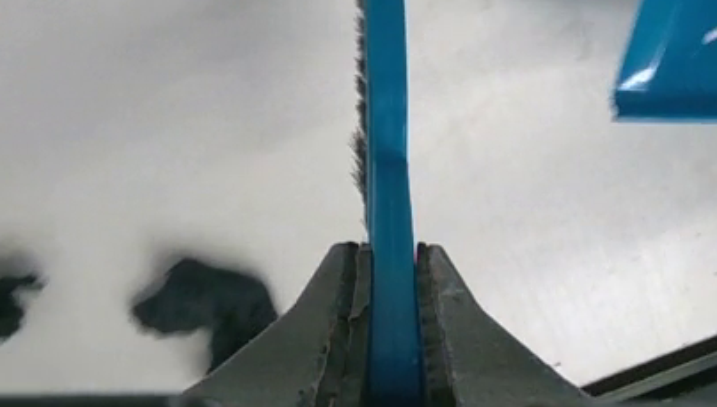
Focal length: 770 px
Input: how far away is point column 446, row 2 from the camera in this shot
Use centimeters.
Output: Depth: 31.8cm.
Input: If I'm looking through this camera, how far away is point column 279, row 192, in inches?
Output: 14.1in, roughly.
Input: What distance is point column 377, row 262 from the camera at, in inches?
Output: Maybe 4.7in.
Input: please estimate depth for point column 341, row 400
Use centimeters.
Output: About 8.8cm from the camera.
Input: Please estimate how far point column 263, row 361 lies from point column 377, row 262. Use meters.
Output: I get 0.035m.
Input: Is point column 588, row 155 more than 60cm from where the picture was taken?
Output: Nope.
